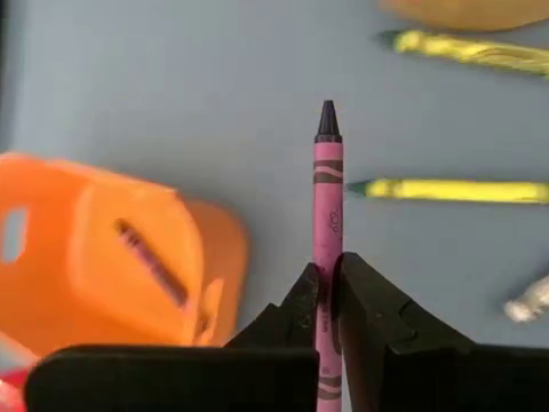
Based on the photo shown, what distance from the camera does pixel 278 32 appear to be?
0.20 meters

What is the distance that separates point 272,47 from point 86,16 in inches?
5.98

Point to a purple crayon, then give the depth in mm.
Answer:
[326, 195], 100 mm

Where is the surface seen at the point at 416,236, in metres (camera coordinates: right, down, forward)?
(0.066, 0.014, 0.171)

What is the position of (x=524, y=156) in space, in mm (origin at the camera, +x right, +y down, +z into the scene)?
(104, -21, 152)

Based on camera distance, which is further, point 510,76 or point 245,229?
point 245,229

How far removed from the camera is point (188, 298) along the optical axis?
0.718 feet

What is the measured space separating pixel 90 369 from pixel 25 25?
0.34 metres

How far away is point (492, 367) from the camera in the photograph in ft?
0.11

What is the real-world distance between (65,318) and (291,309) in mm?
218

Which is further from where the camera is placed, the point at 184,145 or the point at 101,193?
the point at 101,193

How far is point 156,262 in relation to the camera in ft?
0.75

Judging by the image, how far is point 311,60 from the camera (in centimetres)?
19.1

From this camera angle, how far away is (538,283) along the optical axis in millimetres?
151

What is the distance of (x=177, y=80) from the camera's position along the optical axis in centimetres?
22.7

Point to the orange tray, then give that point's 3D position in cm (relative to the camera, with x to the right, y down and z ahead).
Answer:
(104, 258), at (-11.5, 3.5, 25.0)

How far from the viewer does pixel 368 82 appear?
0.587 feet

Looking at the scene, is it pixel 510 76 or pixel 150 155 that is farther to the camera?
pixel 150 155

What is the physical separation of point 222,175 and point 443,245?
122 mm
